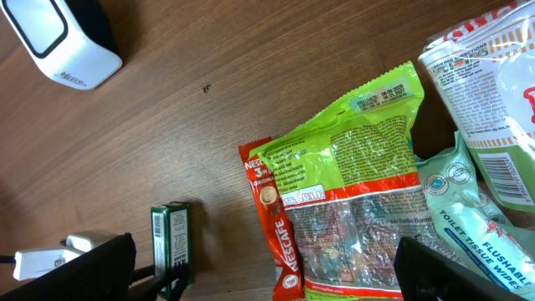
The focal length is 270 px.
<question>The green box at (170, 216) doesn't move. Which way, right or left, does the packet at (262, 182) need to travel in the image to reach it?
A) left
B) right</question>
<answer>A) left</answer>
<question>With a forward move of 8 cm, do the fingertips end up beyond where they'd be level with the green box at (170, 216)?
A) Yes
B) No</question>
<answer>B) No</answer>
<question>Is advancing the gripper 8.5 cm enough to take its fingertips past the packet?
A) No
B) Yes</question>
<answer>A) No</answer>
